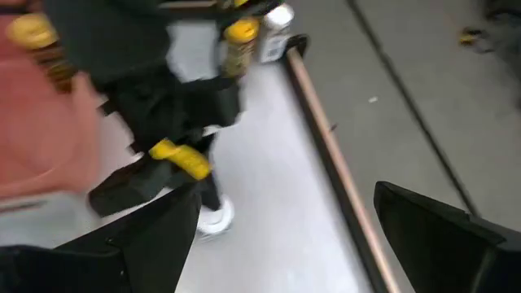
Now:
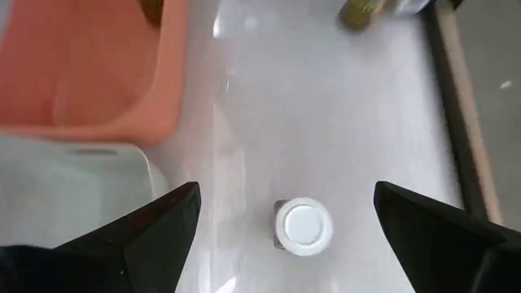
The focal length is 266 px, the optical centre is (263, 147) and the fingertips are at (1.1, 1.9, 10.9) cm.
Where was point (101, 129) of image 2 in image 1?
[28, 184]
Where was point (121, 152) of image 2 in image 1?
[49, 203]
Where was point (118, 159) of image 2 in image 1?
[45, 211]
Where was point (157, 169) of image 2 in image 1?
[85, 214]
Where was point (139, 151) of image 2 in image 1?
[68, 200]
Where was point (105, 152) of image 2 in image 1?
[32, 205]
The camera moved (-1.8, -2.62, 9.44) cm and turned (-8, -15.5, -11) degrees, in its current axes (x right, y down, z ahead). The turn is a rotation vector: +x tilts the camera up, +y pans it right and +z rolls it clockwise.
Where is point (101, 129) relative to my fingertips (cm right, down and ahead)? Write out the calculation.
Match in image 1: (28, 184)
Lens distortion: small
With the camera's turn undone = (28, 184) rotated by (8, 15.5, 11) degrees = (134, 112)
Parallax in x = 134 - 101 = 33 px
Pixels from centre = 134 - 263 = -129 px
Depth = (focal length × move right - pixels from centre × move ahead) / parallax = (266 × (-1.8) - (-129) × 9.44) / 33 = (-478.8 - (-1217.76)) / 33 = 738.96 / 33 = 22.4 cm
Right of the camera = (x - centre x) × depth / focal length = (101 - 263) × 22.4 / 266 = -13.6 cm
Down from the camera = (y - centre y) × depth / focal length = (129 - 147) × 22.4 / 266 = -1.5 cm
From the fingertips = (right, down, depth) - fingertips = (-13.6, -1.5, 22.4) - (1.1, 1.9, 10.9) = (-14.7, -3.4, 11.5) cm
Between the fingers? no
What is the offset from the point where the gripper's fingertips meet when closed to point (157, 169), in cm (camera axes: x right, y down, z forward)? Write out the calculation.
Match in image 1: (85, 214)
Lens distortion: small
With the camera's turn undone = (85, 214) rotated by (8, 15.5, 11) degrees = (172, 146)
Parallax in y = 146 - 169 = -23 px
Pixels from centre = 146 - 147 = -1 px
Depth = (focal length × move down - pixels from centre × move ahead) / parallax = (266 × (-2.62) - (-1) × 9.44) / (-23) = (-696.92 - (-9.44)) / (-23) = -687.48 / (-23) = 29.9 cm
Right of the camera = (x - centre x) × depth / focal length = (157 - 263) × 29.9 / 266 = -11.9 cm
Down from the camera = (y - centre y) × depth / focal length = (169 - 147) × 29.9 / 266 = 2.5 cm
From the fingertips = (right, down, depth) - fingertips = (-11.9, 2.5, 29.9) - (1.1, 1.9, 10.9) = (-13.0, 0.6, 19.0) cm
Between the fingers? no
